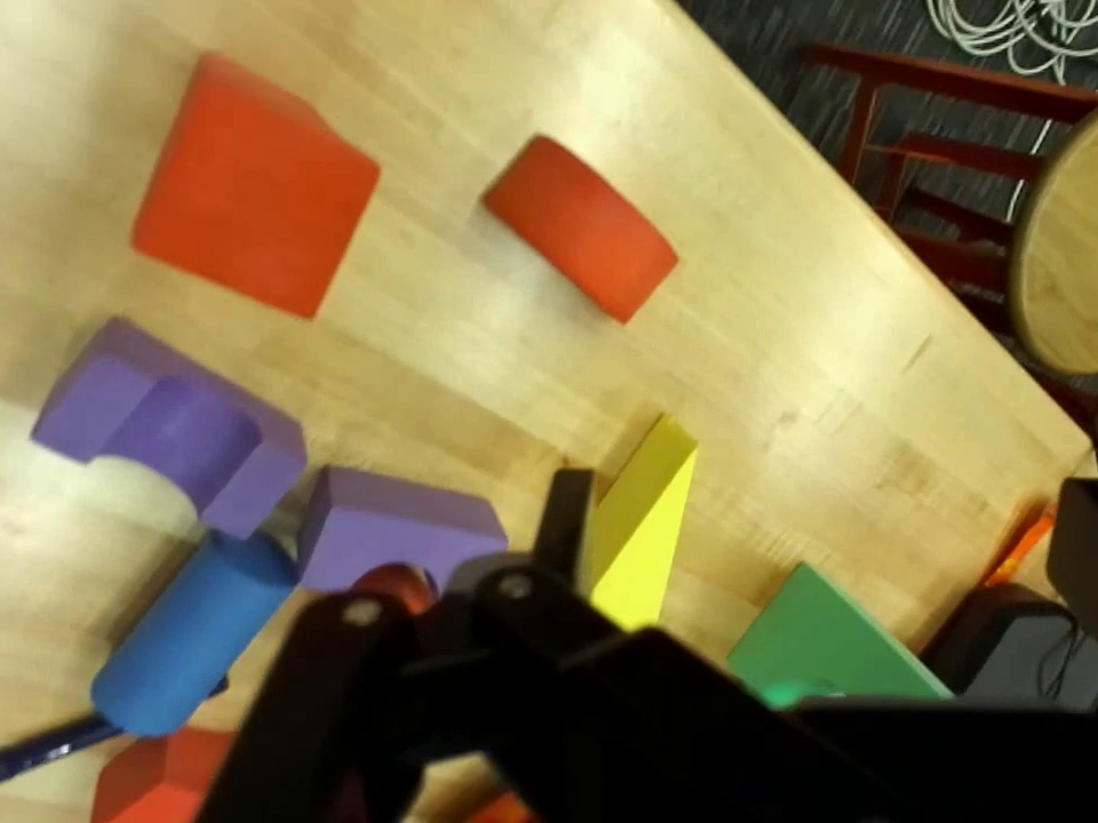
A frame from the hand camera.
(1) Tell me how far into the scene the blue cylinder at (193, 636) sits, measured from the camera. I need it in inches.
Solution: It's about 12.3in away.
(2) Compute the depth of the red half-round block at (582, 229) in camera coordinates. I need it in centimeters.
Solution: It's about 31.8cm away.
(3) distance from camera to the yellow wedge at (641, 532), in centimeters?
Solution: 37.2cm from the camera.
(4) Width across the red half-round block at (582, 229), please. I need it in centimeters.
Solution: Best guess: 3.7cm.
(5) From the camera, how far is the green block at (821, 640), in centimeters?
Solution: About 46.5cm from the camera.
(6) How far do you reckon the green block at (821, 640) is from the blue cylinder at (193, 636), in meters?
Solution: Estimated: 0.305m.
